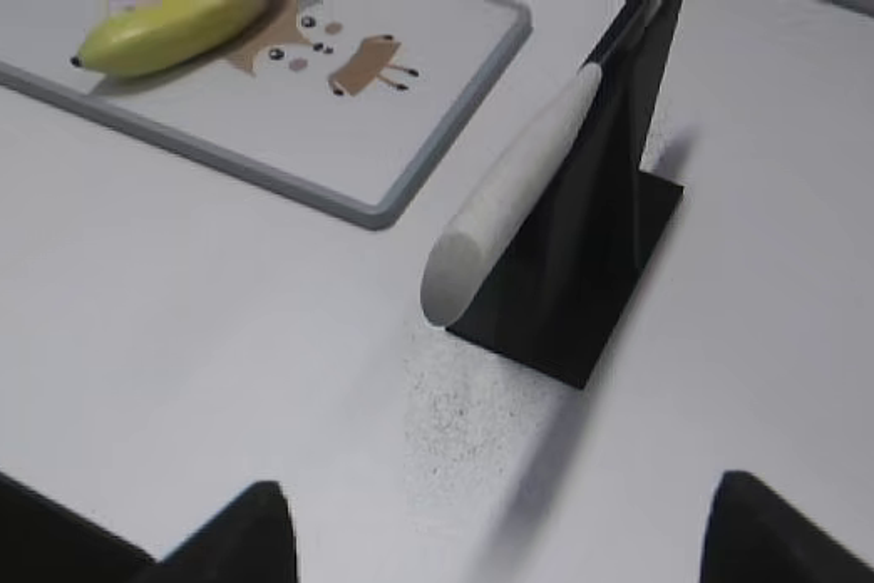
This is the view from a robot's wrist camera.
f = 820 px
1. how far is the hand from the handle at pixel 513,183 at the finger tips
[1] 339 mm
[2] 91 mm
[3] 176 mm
[3] 176 mm
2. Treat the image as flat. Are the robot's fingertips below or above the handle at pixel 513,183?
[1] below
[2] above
[1] below
